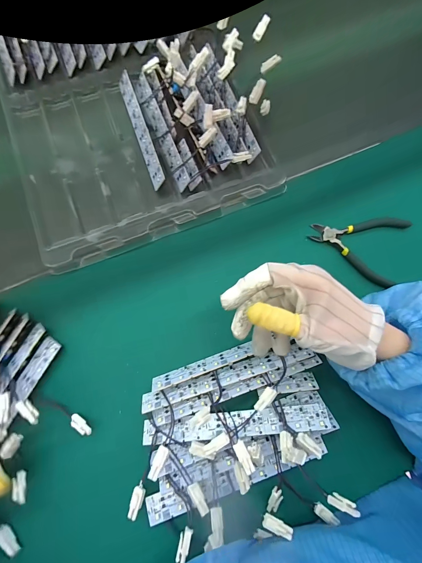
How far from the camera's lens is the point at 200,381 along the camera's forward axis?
29.9 centimetres

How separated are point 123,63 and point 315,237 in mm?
382

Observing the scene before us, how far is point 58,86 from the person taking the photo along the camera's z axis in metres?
0.393

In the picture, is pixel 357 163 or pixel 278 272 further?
pixel 357 163

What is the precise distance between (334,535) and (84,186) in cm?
45.6

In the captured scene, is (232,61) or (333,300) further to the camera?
(232,61)

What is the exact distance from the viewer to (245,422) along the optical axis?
280 mm

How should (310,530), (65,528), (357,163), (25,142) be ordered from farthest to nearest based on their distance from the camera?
(357,163)
(25,142)
(65,528)
(310,530)

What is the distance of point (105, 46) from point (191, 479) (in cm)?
57.2

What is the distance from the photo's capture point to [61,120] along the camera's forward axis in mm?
381

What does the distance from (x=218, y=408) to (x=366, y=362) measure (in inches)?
6.15

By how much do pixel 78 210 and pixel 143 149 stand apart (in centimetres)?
11.9

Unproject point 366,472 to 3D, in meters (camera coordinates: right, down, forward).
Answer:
(0.165, 0.202, 0.287)

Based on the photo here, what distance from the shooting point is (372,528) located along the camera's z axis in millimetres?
239

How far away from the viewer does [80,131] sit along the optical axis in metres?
0.378

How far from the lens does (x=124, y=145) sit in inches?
14.74

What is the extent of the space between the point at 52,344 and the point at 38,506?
0.644 feet

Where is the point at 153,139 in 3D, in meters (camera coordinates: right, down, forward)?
(-0.079, -0.196, 0.373)

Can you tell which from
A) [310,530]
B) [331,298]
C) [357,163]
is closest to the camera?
[331,298]

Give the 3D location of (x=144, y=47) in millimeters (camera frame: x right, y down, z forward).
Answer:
(-100, -351, 406)

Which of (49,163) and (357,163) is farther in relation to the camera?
(357,163)

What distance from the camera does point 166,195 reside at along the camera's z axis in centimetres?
36.7

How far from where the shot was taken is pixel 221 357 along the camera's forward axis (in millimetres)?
303
